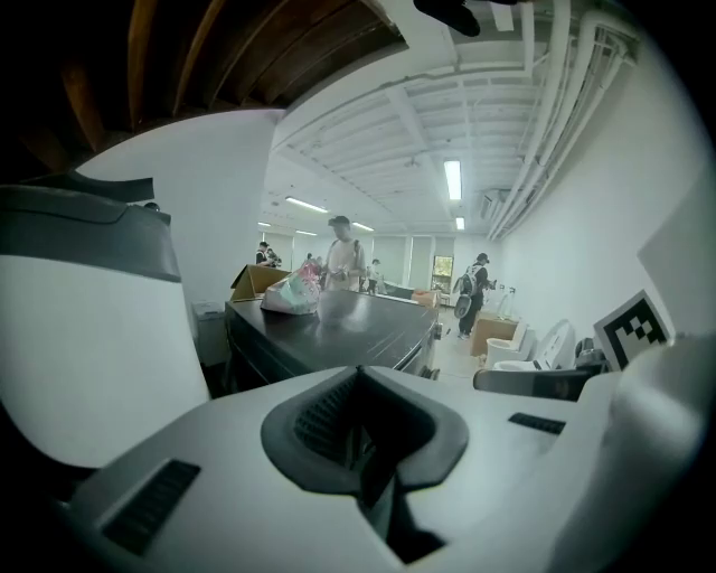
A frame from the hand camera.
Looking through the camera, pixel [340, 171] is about 267 centimeters away.
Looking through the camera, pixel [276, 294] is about 40 centimeters away.
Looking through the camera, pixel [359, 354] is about 27 centimeters away.
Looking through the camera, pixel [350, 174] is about 275 centimeters away.
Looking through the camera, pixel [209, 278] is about 108 centimeters away.
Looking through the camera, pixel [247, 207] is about 125 centimeters away.
